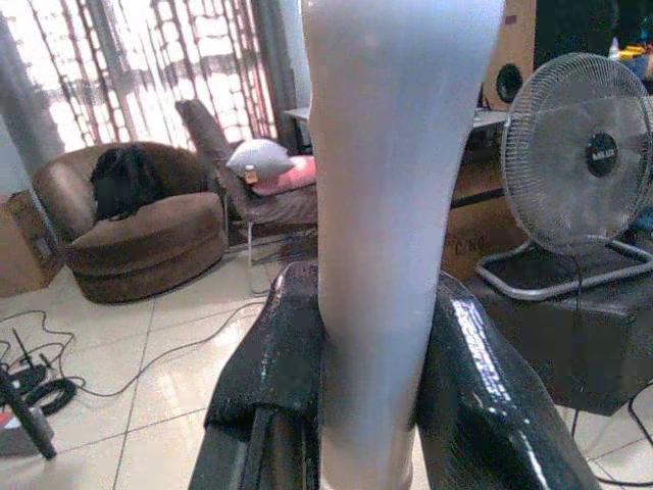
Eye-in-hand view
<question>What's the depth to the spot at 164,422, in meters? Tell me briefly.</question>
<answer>In this image, the depth of the spot at 164,422 is roughly 1.137 m.</answer>
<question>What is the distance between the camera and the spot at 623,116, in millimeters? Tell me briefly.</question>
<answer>The distance from the camera to the spot at 623,116 is 881 mm.</answer>
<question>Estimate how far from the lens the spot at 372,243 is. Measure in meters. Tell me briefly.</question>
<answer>From where the picture was taken, the spot at 372,243 is about 0.060 m away.</answer>
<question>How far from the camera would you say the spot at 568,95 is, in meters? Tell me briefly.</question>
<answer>The spot at 568,95 has a depth from the camera of 0.848 m.</answer>
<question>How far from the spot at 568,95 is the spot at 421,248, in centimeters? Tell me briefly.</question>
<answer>The straight-line distance between the spot at 421,248 and the spot at 568,95 is 97.1 cm.</answer>
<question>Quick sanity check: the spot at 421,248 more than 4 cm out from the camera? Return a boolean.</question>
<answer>true</answer>
